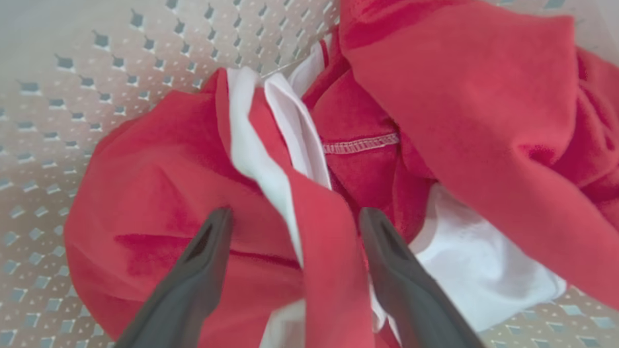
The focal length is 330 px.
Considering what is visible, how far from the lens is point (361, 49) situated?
136mm

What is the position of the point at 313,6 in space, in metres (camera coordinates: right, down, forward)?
(0.002, -0.078, 0.151)

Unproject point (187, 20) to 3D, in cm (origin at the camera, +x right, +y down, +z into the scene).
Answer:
(-4.5, -5.7, 11.8)

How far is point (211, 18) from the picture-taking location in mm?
126

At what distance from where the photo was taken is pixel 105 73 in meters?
0.115

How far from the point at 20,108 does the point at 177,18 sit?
61 millimetres

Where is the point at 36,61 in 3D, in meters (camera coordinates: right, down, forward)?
(-0.080, -0.033, 0.091)

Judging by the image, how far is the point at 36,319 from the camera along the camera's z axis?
5.91 inches

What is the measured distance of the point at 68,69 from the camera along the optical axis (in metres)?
0.102

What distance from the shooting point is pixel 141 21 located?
10.5 centimetres

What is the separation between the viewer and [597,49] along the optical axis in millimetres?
123

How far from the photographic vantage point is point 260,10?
0.457ft

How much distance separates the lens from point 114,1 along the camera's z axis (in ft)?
0.301
